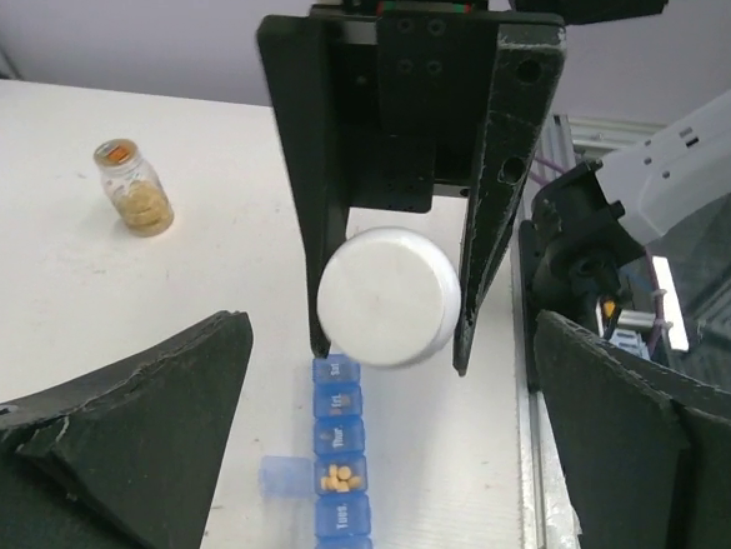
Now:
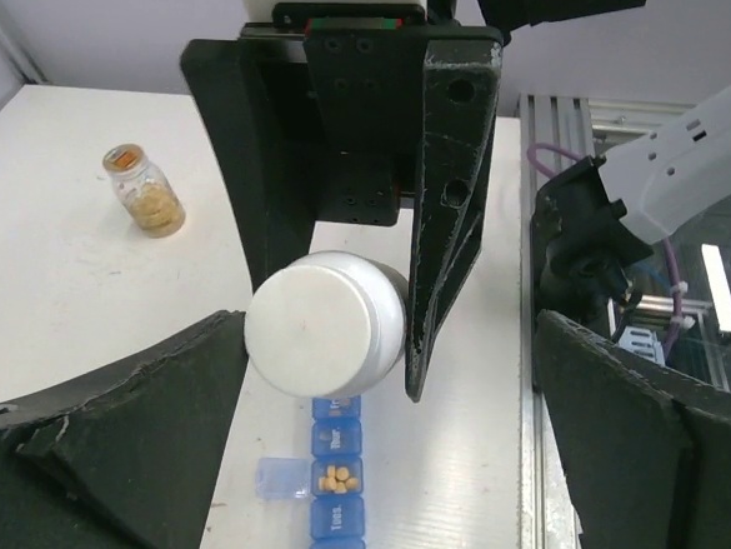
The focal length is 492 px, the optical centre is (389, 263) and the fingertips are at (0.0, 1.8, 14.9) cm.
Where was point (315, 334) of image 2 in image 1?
[389, 306]
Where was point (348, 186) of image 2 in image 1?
[389, 172]
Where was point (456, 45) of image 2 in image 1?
[526, 29]
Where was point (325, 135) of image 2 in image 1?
[379, 117]
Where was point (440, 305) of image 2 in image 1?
[486, 281]
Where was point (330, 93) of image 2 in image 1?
[393, 74]
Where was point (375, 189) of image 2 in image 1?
[416, 174]
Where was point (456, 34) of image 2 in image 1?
[523, 19]
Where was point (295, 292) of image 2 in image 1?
[369, 265]
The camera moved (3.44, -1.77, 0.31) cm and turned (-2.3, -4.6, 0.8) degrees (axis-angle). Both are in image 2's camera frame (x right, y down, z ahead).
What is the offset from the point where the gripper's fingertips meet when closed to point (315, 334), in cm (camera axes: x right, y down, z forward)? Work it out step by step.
In image 1: (389, 306)
Lens distortion: small
With the camera's turn undone = (389, 306) rotated by (2.3, 4.6, -0.8) degrees = (429, 286)
Parallax in x = 429 - 315 = 114 px
Pixels from centre = 429 - 389 = 40 px
Depth = (focal length * move right - pixels from centre * move ahead) / parallax = (492 * 3.44 - 40 * 0.31) / 114 = (1692.48 - 12.4) / 114 = 1680.08 / 114 = 14.7 cm
Right of the camera = (x - centre x) * depth / focal length = (315 - 389) * 14.7 / 492 = -2.2 cm
Down from the camera = (y - centre y) * depth / focal length = (334 - 263) * 14.7 / 492 = 2.1 cm
Offset = (right, down, depth) - fingertips = (-2.2, 2.1, 14.7) - (0.0, 1.8, 14.9) = (-2.2, 0.3, -0.2) cm
Is that point where the fingertips would close? maybe
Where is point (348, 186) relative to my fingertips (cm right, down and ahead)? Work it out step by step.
In image 1: (389, 172)
Lens distortion: small
With the camera's turn undone = (389, 172) rotated by (2.3, 4.6, -0.8) degrees = (427, 151)
Parallax in x = 427 - 348 = 79 px
Pixels from centre = 427 - 389 = 38 px
Depth = (focal length * move right - pixels from centre * move ahead) / parallax = (492 * 3.44 - 38 * 0.31) / 79 = (1692.48 - 11.78) / 79 = 1680.7 / 79 = 21.3 cm
Right of the camera = (x - centre x) * depth / focal length = (348 - 389) * 21.3 / 492 = -1.8 cm
Down from the camera = (y - centre y) * depth / focal length = (186 - 263) * 21.3 / 492 = -3.3 cm
Offset = (right, down, depth) - fingertips = (-1.8, -3.3, 21.3) - (0.0, 1.8, 14.9) = (-1.8, -5.1, 6.4) cm
Is that point where the fingertips would close? no
